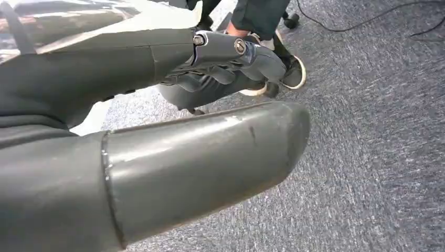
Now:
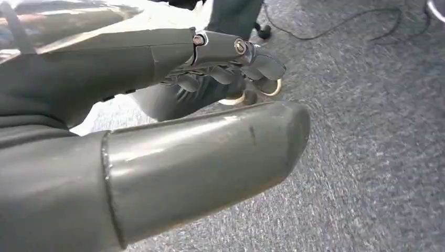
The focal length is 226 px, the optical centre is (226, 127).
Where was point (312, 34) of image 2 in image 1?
[344, 26]
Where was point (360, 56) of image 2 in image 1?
[396, 53]
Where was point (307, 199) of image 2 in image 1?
[324, 200]
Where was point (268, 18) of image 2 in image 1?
[298, 6]
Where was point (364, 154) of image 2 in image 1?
[392, 159]
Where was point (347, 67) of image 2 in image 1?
[381, 64]
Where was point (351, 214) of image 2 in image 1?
[372, 221]
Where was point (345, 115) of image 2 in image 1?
[373, 115]
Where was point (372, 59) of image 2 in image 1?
[410, 56]
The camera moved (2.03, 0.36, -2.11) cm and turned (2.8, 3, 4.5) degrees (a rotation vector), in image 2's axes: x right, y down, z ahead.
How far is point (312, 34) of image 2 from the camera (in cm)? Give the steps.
Same point in image 1: (344, 26)
Lens distortion: small
Corrected for the turn = (344, 26) rotated by (-2.8, -3, -4.5) degrees = (320, 33)
Shift in x = 320 - 312 = 8 px, too small to triangulate
Estimated depth ≈ 81.6 cm
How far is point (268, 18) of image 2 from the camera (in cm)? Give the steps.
Same point in image 1: (298, 6)
Lens distortion: small
Corrected for the turn = (298, 6) rotated by (-2.8, -3, -4.5) degrees = (275, 17)
Shift in x = 275 - 268 = 7 px, too small to triangulate
Estimated depth ≈ 98.7 cm
